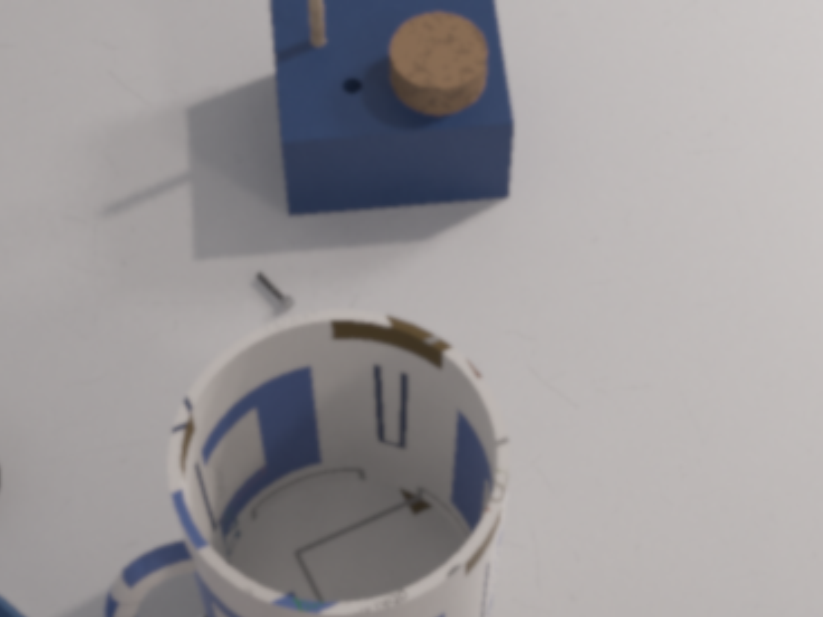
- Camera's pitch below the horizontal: 58°
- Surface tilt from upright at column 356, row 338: 0°
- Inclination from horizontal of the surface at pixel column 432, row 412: 89°
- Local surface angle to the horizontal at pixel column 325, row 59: 0°
